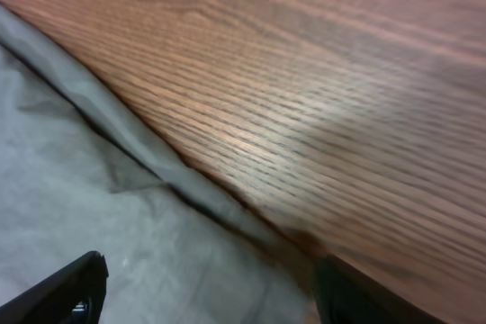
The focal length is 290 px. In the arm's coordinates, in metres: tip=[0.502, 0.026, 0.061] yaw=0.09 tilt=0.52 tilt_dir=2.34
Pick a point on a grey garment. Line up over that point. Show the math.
Grey garment: at (40, 196)
Spot straight below the gripper: (249, 224)
Error right in the image ≈ -0.143 m
Error up in the image ≈ 0.008 m
Image right, in the arm's axes = (cos(yaw), sin(yaw)) = (cos(0.09), sin(0.09)) = (0.996, 0.090)
Image up, in the arm's axes = (-sin(yaw), cos(yaw)) = (-0.090, 0.996)
Move = error right × image right + error up × image up = -0.143 × (0.996, 0.090) + 0.008 × (-0.090, 0.996) = (-0.143, -0.005) m
Target = tip + move = (0.502, 0.026) + (-0.143, -0.005) = (0.359, 0.021) m
Length of the move = √((-0.143)² + (-0.005)²) = 0.143 m
Lined up before the move (within 0.02 m)? 0.143 ≥ 0.02, so no
